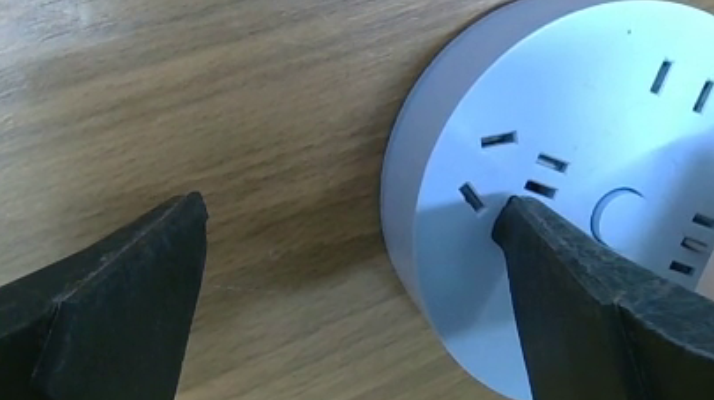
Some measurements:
<question>How far is the round white socket block from the end effector fingertips? Answer in cm.</question>
<answer>About 6.4 centimeters.</answer>
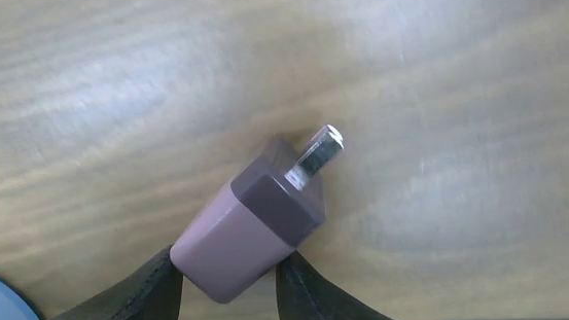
<question>How far is the small pink two-slot plug from the end effector fingertips? Answer in cm.</question>
<answer>About 4.0 centimeters.</answer>
